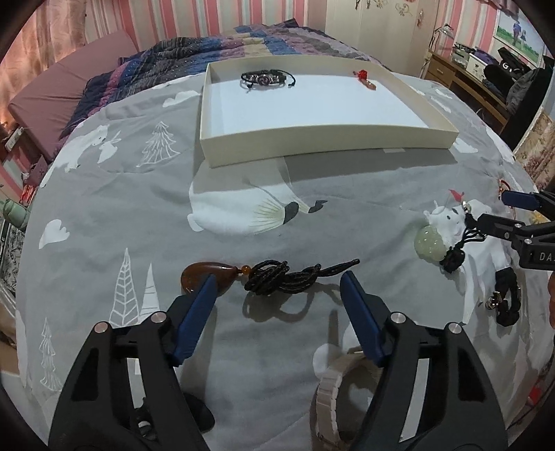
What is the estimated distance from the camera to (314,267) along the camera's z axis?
0.134m

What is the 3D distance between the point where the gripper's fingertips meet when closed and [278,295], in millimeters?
13

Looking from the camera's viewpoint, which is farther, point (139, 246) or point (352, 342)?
point (139, 246)

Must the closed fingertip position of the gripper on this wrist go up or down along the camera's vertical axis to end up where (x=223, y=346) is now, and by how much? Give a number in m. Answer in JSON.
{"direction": "down", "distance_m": 0.042}

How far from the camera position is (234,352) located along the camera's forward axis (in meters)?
0.112

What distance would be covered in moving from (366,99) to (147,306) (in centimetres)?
36.9

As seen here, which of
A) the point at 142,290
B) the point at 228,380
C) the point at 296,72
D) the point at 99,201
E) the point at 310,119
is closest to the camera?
the point at 228,380

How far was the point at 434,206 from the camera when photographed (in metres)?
0.171

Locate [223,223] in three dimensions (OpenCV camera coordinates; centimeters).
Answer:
(-4.1, 0.2, 15.7)

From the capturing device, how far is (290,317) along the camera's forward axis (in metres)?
0.125

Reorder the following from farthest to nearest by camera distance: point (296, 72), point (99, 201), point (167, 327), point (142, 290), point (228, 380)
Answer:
point (296, 72) > point (99, 201) > point (142, 290) > point (228, 380) > point (167, 327)

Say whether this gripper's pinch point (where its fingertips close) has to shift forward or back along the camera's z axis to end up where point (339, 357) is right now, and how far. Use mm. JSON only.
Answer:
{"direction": "back", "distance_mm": 21}

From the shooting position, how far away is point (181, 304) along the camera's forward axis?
8.2 cm

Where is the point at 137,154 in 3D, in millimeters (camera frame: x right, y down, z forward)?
(-161, -78, 201)

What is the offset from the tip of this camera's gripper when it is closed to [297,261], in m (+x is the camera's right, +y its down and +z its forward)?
(0.014, -0.008, 0.014)

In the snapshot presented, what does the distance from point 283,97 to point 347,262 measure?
0.233m

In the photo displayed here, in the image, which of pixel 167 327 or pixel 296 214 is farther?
pixel 296 214

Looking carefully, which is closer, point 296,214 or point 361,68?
point 296,214

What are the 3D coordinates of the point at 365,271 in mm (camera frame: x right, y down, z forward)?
(62, 36, 140)

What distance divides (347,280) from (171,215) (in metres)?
0.139

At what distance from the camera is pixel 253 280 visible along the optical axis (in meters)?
0.122

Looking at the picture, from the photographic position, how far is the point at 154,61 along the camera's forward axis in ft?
3.465

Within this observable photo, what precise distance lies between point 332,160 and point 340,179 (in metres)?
0.024

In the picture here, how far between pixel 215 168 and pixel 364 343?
17.6 centimetres

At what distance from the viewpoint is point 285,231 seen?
0.155m

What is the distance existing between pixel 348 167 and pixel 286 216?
0.081m

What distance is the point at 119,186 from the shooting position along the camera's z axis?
176 mm
